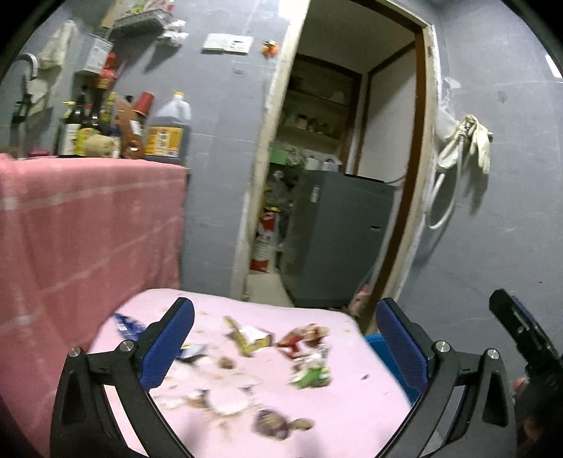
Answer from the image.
camera to the large jug seen at (169, 132) distance pls
(Unit: cm) No need to be exact.
53 cm.
camera to the pink-covered table seen at (352, 416) distance pls
(Unit: cm) No need to be exact.
19 cm.
camera to the yellow wrapper seen at (246, 336) distance pls
(Unit: cm) No need to be exact.
29 cm.
camera to pixel (395, 101) distance pls
(Unit: cm) No need to be exact.
122 cm.
camera to the green wrapper seen at (311, 375) distance pls
(Unit: cm) No need to be exact.
24 cm.
camera to the blue wrapper seen at (127, 322) distance pls
(Unit: cm) No need to be exact.
23 cm.
Please tell me whether the red wrapper seen at (297, 337) or pixel (196, 134) is farther from the camera.
Pixel (196, 134).
